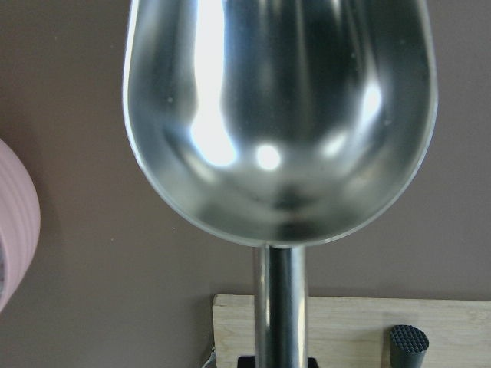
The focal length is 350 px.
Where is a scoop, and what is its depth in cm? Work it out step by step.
Location: (280, 115)
Opposite edges: (152, 184), (407, 184)
Apparent span = 407 − 152 = 255 px
Real span ≈ 9.1 cm
Distance from the camera = focal length × real span / apparent span = 350 × 9.1 / 255 = 12.5 cm
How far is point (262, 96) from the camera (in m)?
0.129
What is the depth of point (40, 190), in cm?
32.8
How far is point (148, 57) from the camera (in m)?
0.129
